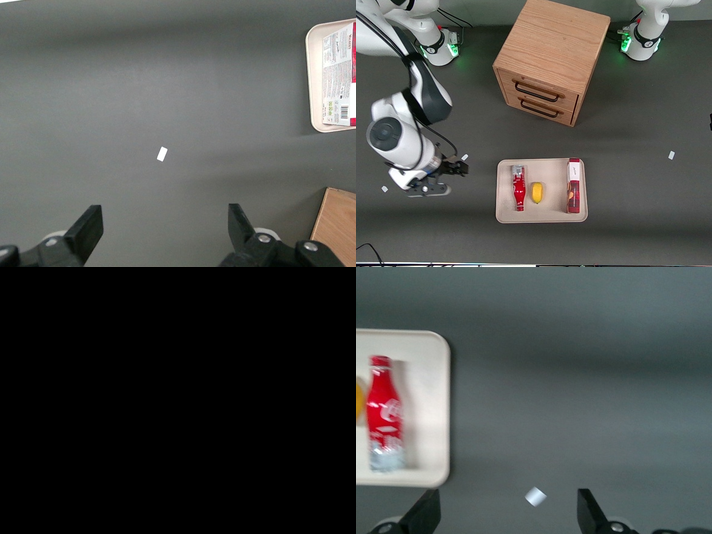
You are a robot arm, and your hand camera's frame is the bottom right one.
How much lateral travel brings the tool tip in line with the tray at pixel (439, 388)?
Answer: About 134 millimeters to the left.
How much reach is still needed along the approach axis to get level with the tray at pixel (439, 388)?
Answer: About 263 millimeters, forward only.
